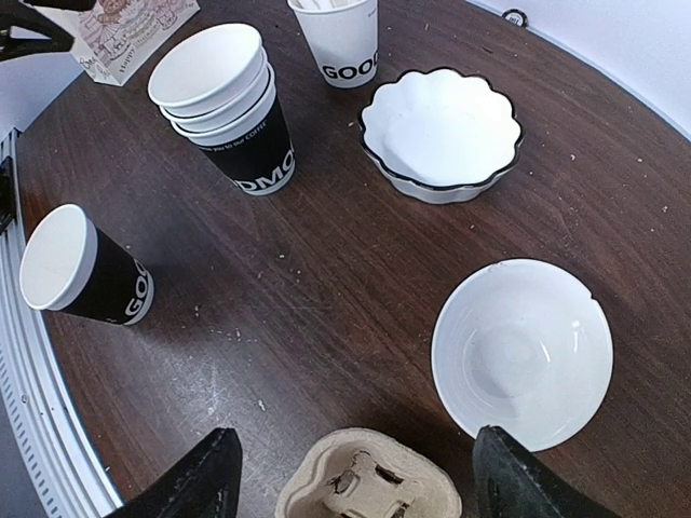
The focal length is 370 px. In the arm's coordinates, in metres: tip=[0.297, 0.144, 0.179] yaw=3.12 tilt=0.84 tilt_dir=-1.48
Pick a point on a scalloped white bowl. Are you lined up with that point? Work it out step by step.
Scalloped white bowl: pixel (439, 134)
Where the gripper would land if it went straight down: (386, 426)
Gap right in the image: about 0.065 m
Gap up in the image: about 0.246 m
Image right, in the arm's axes = (cos(yaw), sin(yaw)) = (cos(3.12), sin(3.12)) = (-1.000, 0.022)
Image up, in the arm's axes = (-sin(yaw), cos(yaw)) = (-0.022, -1.000)
Move = gap right * image right + gap up * image up = 0.065 * (-1.000, 0.022) + 0.246 * (-0.022, -1.000) = (-0.070, -0.245) m
Goal = tip + move = (0.297, 0.144) + (-0.070, -0.245) = (0.227, -0.101) m
Length of the move = sqrt((-0.070)^2 + (-0.245)^2) = 0.255 m
Lined up (within 0.02 m)? 0.255 >= 0.02, so no
